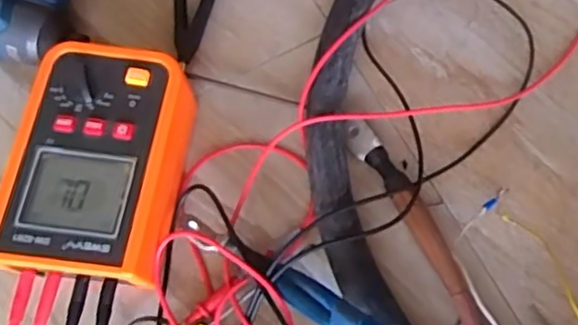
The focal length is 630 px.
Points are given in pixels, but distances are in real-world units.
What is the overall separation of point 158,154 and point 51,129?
74 mm

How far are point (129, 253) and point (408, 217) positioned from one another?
18.9 cm

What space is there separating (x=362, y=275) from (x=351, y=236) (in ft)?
0.091

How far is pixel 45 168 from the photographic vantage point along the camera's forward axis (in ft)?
1.447

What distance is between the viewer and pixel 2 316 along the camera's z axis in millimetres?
474

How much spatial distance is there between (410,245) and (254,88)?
0.576 ft

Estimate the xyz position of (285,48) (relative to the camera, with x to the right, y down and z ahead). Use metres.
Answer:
(-0.002, -0.095, 0.523)

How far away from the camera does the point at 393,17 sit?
0.527 m

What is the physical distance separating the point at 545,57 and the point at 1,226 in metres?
0.420

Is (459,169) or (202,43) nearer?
(459,169)

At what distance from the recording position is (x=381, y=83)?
50.2cm

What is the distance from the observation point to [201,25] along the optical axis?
0.529m

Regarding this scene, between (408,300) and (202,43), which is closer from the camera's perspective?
(408,300)

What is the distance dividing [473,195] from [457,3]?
171 mm

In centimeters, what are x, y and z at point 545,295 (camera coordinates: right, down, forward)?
(18.5, 9.6, 44.0)

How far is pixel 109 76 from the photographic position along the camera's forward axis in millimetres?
457

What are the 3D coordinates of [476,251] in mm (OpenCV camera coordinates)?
(139, 66, 456)

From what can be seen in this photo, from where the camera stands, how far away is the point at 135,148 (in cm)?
43.8

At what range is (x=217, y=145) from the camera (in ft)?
1.635

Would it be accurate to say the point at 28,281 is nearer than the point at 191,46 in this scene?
Yes

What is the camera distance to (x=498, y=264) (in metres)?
0.452
